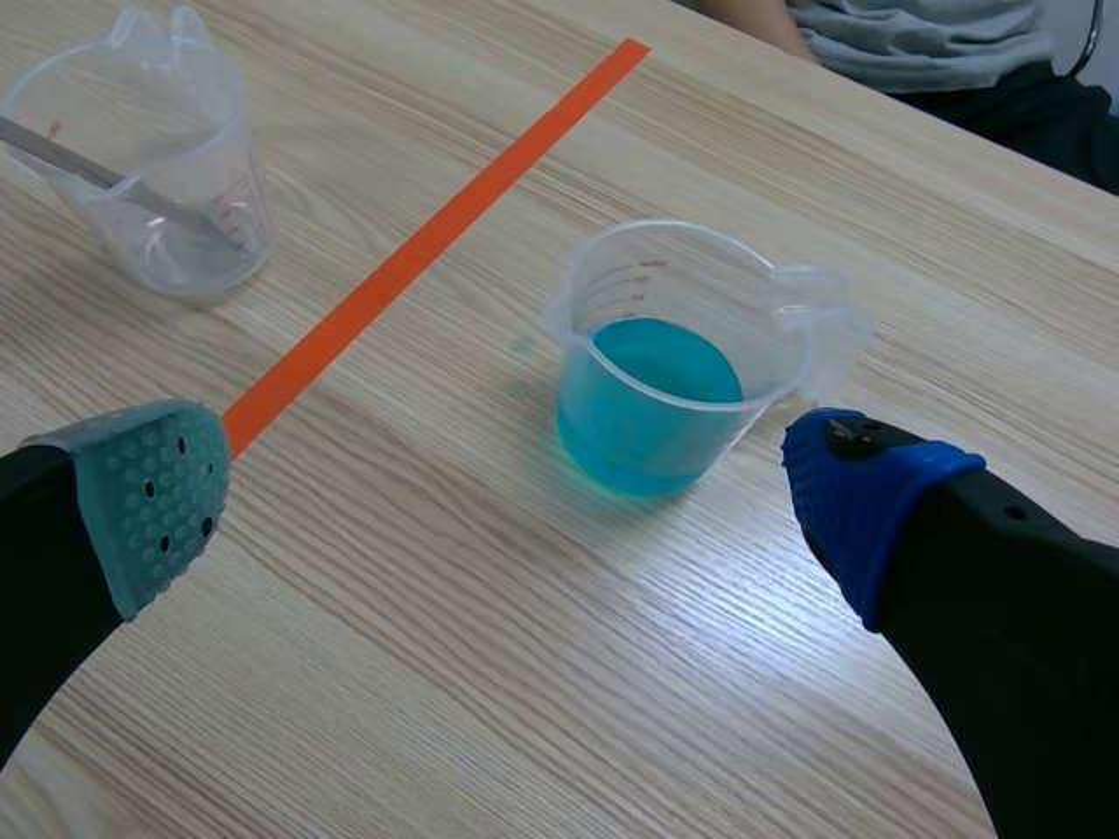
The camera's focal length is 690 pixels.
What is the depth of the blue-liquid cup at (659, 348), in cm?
28.1
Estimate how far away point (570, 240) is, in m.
0.377
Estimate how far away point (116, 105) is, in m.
0.307
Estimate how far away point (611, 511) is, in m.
0.302
